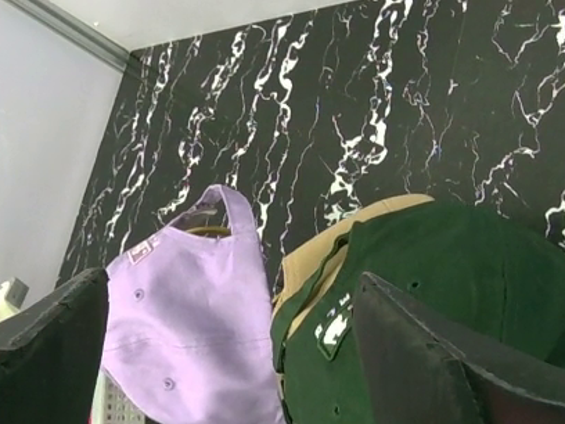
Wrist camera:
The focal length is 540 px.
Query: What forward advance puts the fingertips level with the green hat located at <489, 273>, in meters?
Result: 0.053
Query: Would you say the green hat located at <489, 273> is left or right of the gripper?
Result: right
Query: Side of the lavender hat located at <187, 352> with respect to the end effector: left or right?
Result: left
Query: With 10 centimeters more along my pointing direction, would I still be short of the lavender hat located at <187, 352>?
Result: No.
